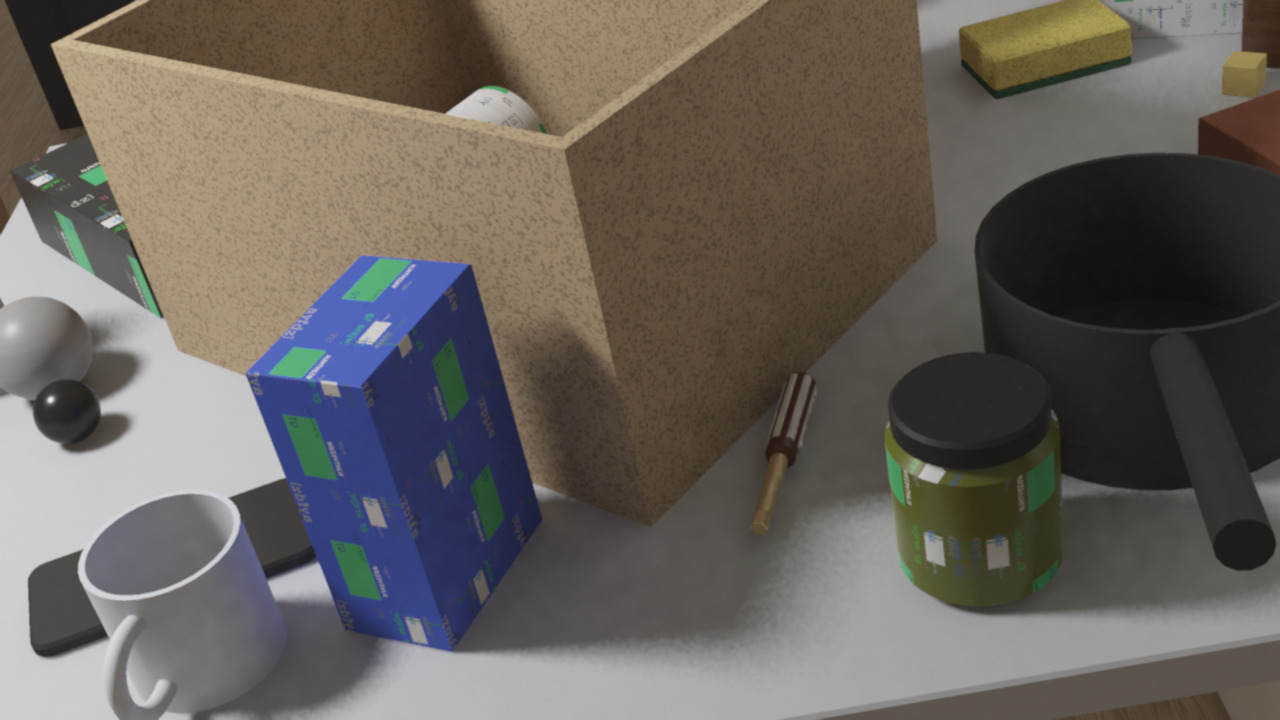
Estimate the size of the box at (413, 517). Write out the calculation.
Real size ≈ 18.9 cm
Edge pixels: (345, 272), (451, 651)
Size in the image = sqrt((451 - 345)^2 + (651 - 272)^2) = 394 px
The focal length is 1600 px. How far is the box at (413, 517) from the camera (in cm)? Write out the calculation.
Distance from the camera = focal length * real size / size in the image = 1600 * 18.9 / 394 = 76.8 cm
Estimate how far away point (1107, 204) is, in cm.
87.3
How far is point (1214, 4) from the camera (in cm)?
115.1
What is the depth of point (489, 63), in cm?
116.0
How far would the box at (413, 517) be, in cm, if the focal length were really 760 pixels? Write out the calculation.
Distance from the camera = focal length * real size / size in the image = 760 * 18.9 / 394 = 36.5 cm
